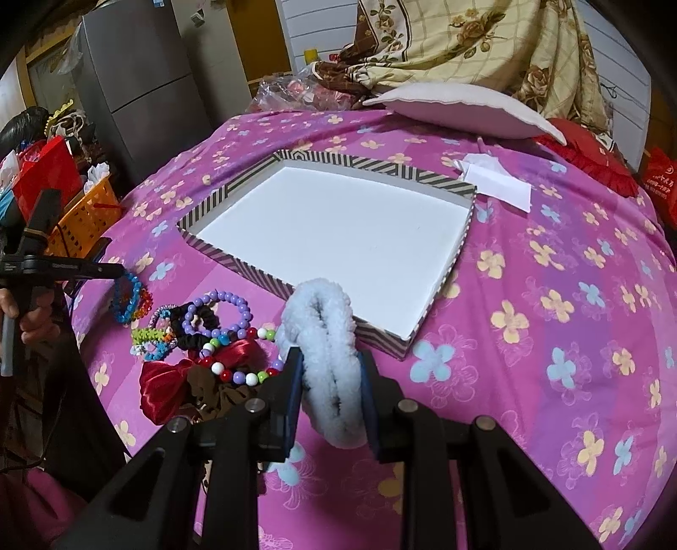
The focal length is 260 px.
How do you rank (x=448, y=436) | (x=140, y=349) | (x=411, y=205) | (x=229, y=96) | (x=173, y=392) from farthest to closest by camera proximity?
(x=229, y=96), (x=411, y=205), (x=140, y=349), (x=173, y=392), (x=448, y=436)

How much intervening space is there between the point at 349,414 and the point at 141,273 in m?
0.37

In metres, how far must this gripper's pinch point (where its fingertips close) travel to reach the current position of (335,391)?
0.03

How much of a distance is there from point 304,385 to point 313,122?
27.71 inches

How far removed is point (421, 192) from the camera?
31.3cm

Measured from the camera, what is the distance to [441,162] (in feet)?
1.24

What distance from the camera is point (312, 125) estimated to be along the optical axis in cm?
59.6

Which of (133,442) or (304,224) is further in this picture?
(304,224)

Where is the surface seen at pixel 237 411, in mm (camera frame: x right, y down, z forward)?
(-29, 40, 74)

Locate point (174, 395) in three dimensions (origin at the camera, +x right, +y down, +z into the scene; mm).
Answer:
(-107, 75, 150)

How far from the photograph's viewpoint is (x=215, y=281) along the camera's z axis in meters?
0.28

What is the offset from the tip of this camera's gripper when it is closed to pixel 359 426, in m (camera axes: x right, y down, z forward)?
(0.013, 0.021, -0.031)

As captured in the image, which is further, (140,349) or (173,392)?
(140,349)

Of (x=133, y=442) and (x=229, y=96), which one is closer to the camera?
(x=133, y=442)

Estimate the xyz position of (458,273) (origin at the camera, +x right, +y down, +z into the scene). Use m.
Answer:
(0.123, -0.015, 0.220)

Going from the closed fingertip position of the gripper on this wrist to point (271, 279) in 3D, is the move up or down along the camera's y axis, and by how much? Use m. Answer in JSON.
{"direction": "up", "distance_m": 0.045}

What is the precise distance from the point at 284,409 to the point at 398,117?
2.242 ft

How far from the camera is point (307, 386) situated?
0.11 metres

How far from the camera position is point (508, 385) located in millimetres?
148

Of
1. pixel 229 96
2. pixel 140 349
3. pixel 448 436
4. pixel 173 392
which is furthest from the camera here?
pixel 229 96

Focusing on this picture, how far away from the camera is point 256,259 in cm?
28.7

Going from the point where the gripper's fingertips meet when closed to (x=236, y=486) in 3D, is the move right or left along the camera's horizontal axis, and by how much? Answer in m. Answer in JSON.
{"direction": "left", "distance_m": 0.022}

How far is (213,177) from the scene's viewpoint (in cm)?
44.6

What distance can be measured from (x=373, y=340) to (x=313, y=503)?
0.423ft

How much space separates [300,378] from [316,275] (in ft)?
0.53

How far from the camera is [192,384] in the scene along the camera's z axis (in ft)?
0.54

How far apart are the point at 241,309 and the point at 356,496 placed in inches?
7.47
